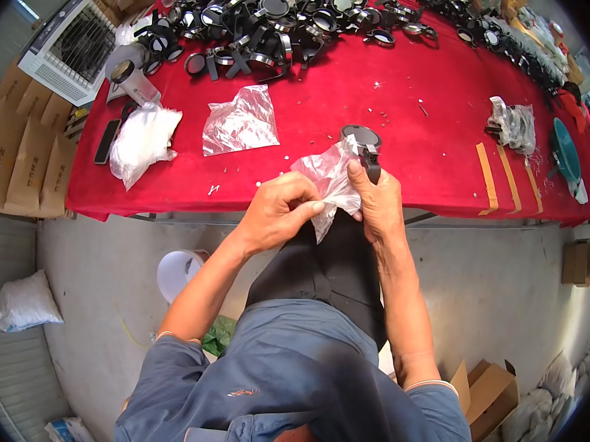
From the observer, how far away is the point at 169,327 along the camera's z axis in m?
0.317

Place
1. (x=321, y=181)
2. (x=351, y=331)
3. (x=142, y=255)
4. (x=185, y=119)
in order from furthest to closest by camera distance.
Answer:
(x=142, y=255) > (x=185, y=119) > (x=351, y=331) > (x=321, y=181)

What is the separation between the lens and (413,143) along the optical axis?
1.421ft

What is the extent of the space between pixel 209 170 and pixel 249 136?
0.355ft

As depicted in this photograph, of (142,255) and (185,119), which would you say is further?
(142,255)

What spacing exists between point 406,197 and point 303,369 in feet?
1.205

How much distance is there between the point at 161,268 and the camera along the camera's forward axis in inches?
35.99

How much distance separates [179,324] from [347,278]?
0.357m

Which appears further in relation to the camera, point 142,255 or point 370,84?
point 142,255

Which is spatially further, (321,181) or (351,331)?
(351,331)

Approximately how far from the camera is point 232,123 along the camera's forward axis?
443 millimetres

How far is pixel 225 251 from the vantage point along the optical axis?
32.2 cm

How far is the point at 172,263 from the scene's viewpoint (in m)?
0.908

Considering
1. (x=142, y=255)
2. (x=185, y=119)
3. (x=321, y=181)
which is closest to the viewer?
(x=321, y=181)

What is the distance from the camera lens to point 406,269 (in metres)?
0.304

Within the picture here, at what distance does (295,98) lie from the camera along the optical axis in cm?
45.8

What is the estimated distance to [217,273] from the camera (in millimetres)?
316

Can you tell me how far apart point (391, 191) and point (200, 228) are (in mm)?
1141

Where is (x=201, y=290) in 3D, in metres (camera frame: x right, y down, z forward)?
(-0.142, 0.108, 0.316)

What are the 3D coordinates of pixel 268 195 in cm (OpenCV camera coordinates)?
(-3.4, -3.4, 29.5)

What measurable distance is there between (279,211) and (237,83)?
391 mm

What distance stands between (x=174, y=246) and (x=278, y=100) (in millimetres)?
1136

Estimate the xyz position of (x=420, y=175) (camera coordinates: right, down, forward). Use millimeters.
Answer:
(270, -96, 426)
